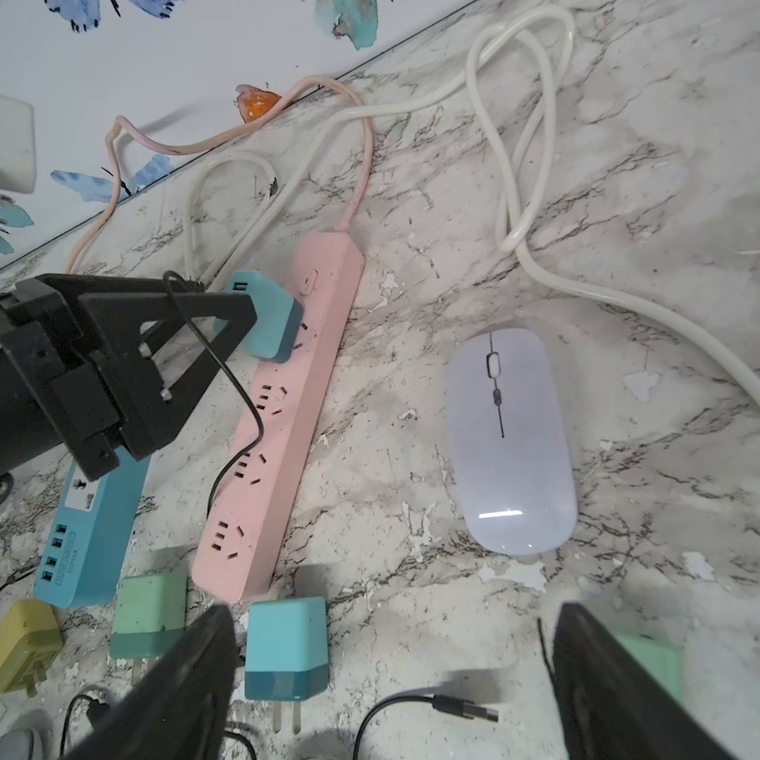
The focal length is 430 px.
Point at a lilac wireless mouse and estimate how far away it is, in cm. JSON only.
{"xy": [510, 436], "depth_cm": 21.7}
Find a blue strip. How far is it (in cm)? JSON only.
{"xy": [93, 530], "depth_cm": 31.1}
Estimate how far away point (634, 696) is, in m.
0.072
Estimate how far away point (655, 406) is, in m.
0.214
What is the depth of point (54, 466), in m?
0.402
